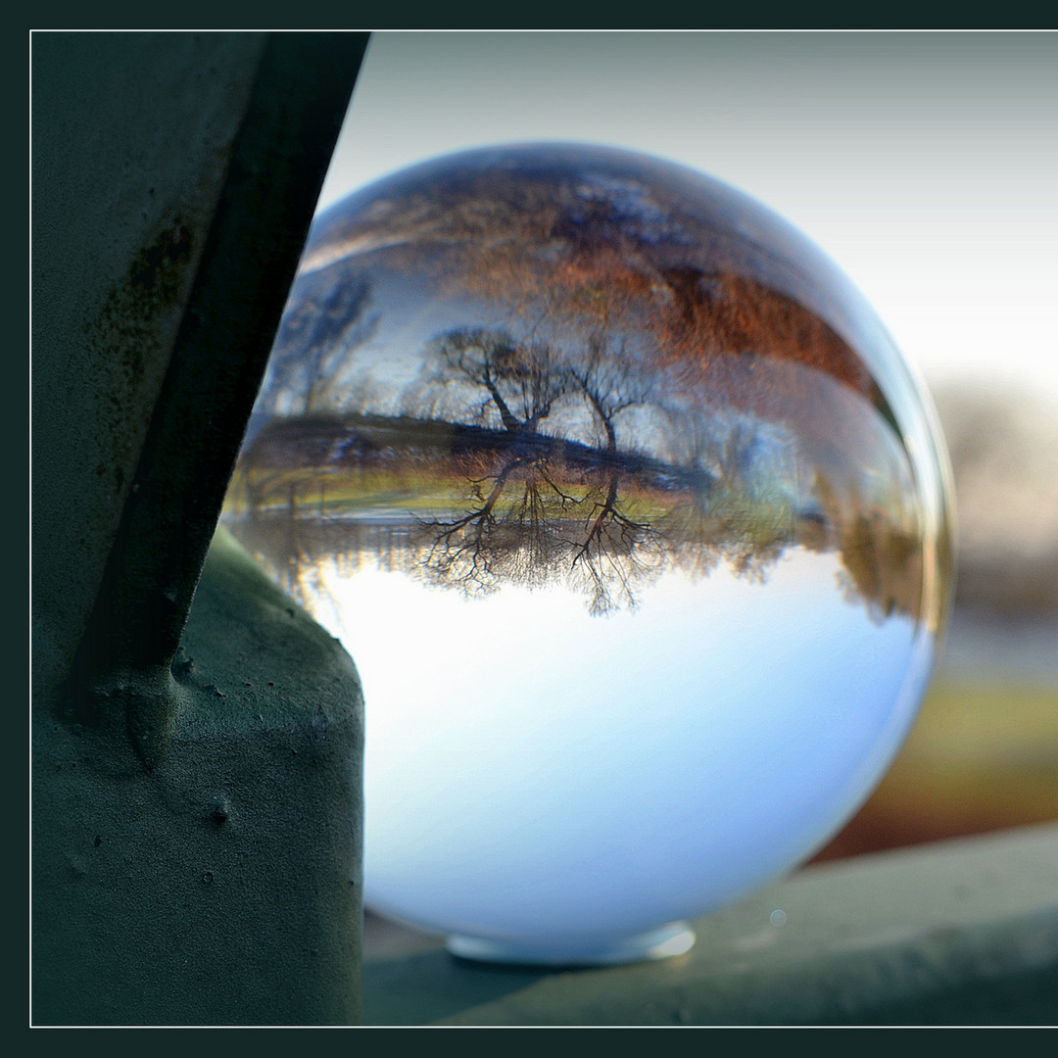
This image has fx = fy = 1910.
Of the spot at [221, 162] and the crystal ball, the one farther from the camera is the crystal ball.
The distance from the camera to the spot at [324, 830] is 17.5 centimetres.
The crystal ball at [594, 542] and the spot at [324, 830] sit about 3.6 centimetres from each other.
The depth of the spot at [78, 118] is 16.9 centimetres.
